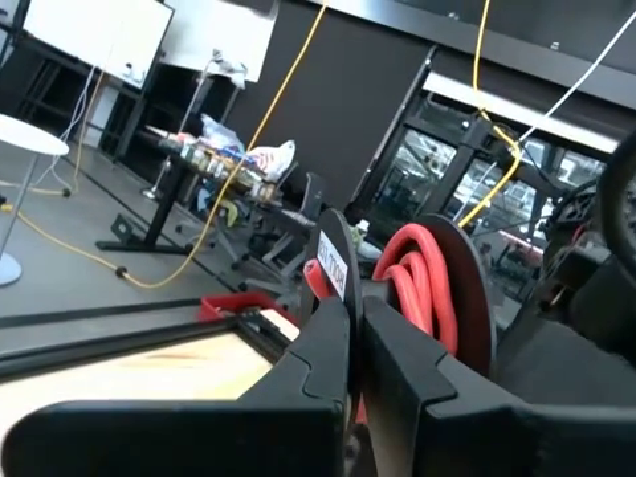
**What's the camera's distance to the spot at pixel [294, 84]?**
368.2 centimetres

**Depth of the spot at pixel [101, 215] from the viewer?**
323.4 centimetres

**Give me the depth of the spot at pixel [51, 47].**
375.8 centimetres

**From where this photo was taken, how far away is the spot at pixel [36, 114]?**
390.6 centimetres

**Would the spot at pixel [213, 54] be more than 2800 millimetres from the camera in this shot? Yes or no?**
yes

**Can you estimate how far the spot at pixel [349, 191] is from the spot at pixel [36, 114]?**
300.8 centimetres

